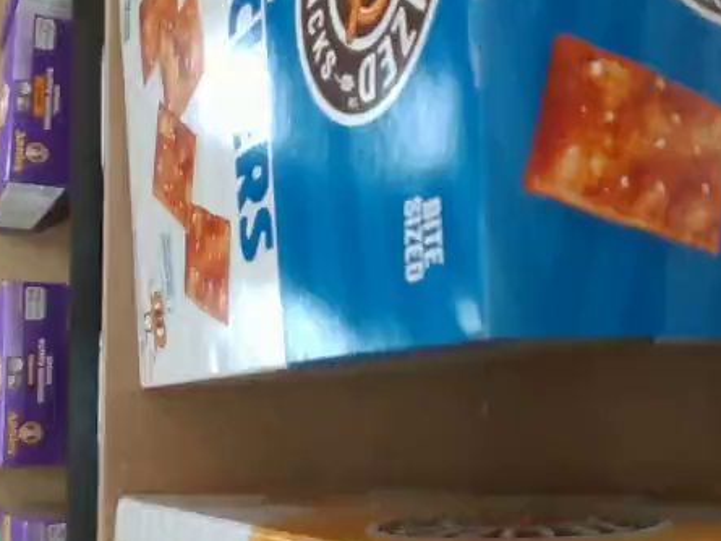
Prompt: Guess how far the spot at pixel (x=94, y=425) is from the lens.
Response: 35 centimetres

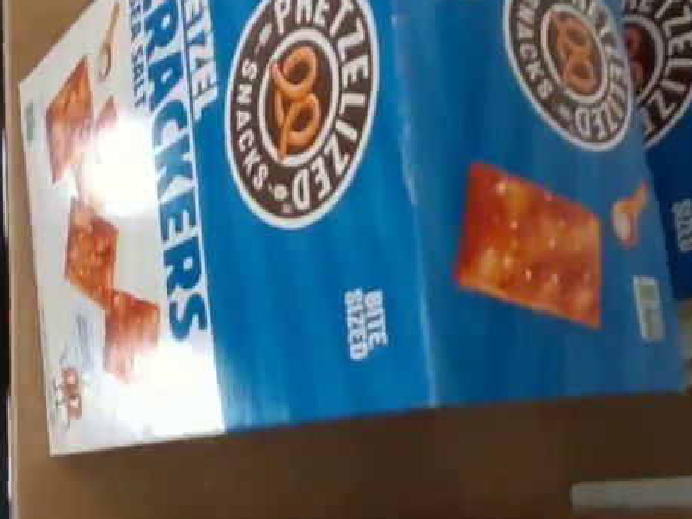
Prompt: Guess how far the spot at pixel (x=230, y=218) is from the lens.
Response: 22 centimetres

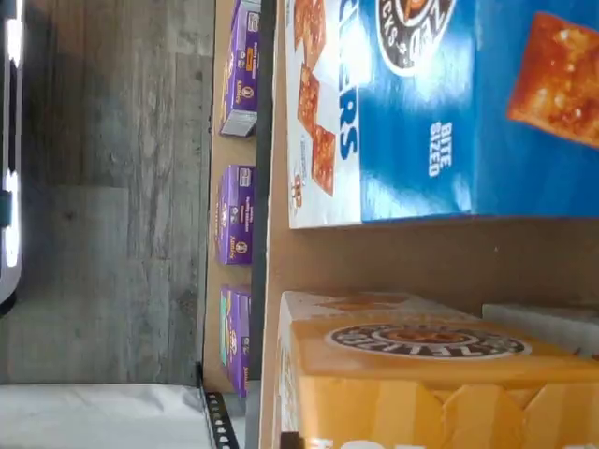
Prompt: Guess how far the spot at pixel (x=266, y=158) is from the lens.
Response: 36 centimetres

